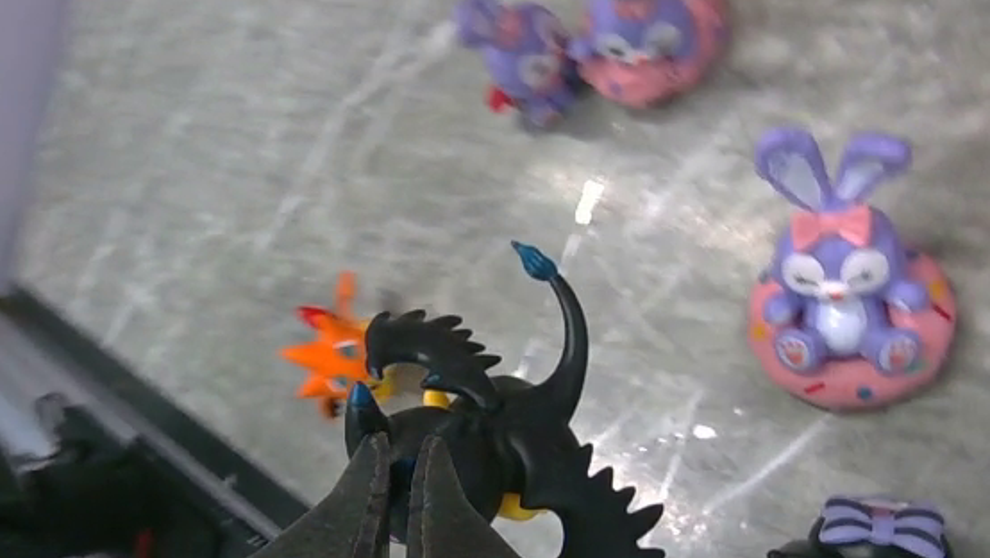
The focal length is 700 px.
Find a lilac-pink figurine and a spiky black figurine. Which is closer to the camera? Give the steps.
Lilac-pink figurine: at (853, 308), depth ≈ 22.6 cm
Spiky black figurine: at (508, 433), depth ≈ 16.7 cm
Compare the depths: 16.7 < 22.6
Answer: spiky black figurine
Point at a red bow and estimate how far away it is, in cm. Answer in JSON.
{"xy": [849, 226], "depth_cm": 20.5}
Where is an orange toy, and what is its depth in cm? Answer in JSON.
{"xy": [333, 356], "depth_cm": 31.4}
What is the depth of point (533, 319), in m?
0.324
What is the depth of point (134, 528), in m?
0.466
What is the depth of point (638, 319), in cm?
29.6
